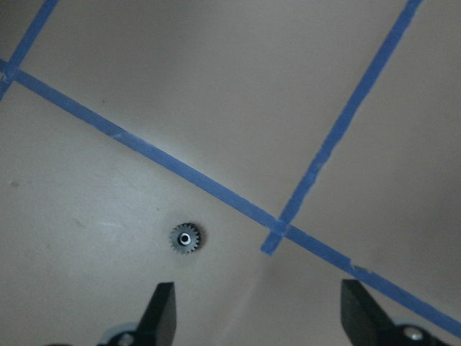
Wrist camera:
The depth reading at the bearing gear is twenty-four centimetres.
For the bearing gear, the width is two centimetres.
